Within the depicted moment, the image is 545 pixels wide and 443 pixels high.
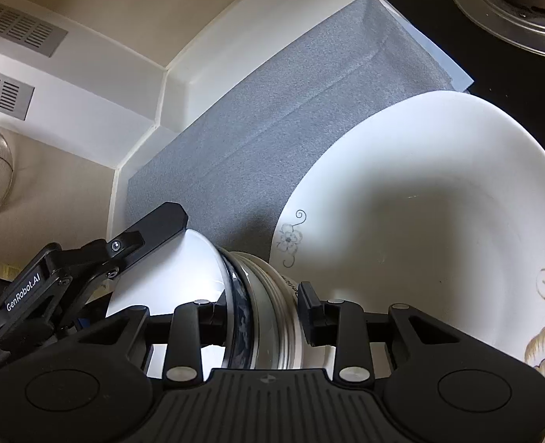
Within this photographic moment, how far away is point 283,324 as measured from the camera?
0.409 ft

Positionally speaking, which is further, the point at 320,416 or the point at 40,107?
the point at 40,107

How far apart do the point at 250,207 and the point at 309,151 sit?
0.09 m

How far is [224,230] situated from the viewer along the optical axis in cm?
32.4

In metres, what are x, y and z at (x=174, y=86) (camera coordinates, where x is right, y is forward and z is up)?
(-0.176, 0.473, 0.243)

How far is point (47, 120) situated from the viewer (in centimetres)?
34.2

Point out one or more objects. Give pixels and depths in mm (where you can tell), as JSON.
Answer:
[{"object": "grey mat", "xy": [252, 133], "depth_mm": 333}, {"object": "bowl", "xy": [248, 294]}, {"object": "large white plate", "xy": [429, 212]}]

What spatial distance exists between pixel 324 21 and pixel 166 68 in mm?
312

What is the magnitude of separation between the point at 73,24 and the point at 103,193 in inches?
12.22

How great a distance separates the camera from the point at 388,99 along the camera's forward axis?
0.746 feet

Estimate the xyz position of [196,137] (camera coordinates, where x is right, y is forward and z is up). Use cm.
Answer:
(-11.1, 41.2, 12.3)

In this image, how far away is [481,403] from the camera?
1.63 inches

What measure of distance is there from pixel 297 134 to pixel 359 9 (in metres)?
0.18

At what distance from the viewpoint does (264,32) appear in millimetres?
380

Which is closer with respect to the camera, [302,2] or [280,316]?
[280,316]

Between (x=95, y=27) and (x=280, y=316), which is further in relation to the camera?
(x=95, y=27)

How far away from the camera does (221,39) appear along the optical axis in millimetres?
424

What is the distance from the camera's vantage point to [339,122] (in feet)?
0.84
